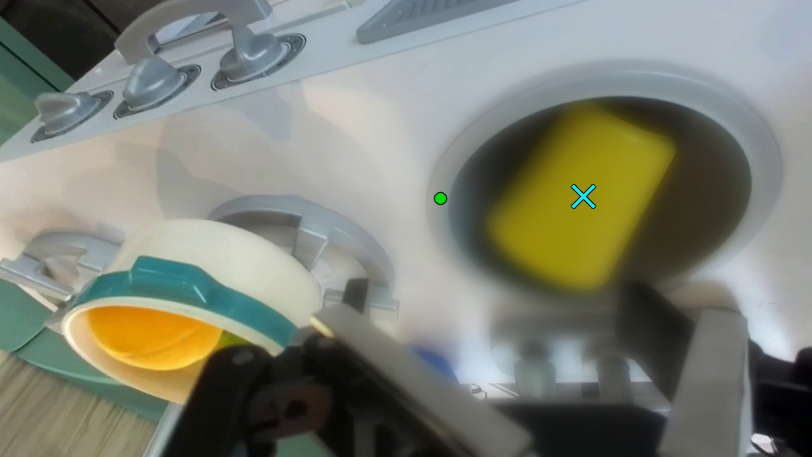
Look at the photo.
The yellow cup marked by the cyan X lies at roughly 9 in from the camera.
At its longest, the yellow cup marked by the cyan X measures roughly 4 in.
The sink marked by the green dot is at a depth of 10 in.
